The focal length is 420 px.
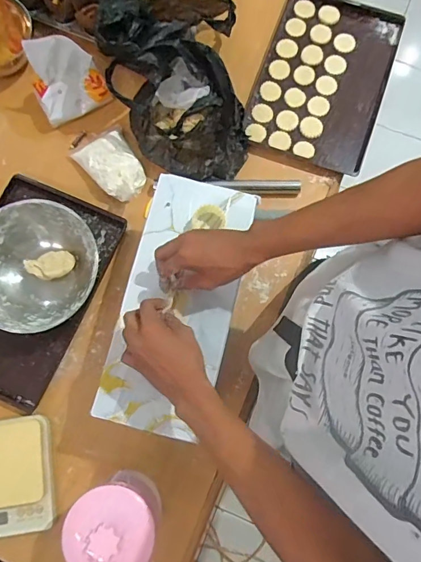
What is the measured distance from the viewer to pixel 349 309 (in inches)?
15.37

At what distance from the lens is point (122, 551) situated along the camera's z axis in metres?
0.533

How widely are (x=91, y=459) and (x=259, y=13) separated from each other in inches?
35.44

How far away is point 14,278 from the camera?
725 mm

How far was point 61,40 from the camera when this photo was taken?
2.370ft

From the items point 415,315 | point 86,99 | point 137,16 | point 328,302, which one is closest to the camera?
point 415,315

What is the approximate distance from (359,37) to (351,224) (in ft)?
2.021

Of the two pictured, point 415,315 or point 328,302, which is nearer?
point 415,315

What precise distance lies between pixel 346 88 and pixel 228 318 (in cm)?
54.6

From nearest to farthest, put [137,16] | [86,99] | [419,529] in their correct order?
[419,529] < [137,16] < [86,99]

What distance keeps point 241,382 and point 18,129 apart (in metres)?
0.645

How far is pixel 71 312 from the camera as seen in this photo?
701 mm

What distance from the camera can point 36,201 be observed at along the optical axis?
2.318ft

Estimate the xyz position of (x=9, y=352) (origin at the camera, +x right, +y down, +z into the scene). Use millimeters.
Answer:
(-356, 127, 748)

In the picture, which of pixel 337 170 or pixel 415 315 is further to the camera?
pixel 337 170

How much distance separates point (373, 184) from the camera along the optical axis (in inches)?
17.21

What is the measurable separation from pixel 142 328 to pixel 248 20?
67.6cm

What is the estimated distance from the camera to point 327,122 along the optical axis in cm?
83.5

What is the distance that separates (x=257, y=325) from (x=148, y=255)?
9.80 inches

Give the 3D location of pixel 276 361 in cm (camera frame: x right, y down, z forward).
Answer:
(8.1, 9.9, 51.7)

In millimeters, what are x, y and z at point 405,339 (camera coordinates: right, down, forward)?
(141, 42, 304)

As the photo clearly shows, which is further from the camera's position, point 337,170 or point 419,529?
point 337,170

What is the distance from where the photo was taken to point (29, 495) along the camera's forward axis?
2.219ft
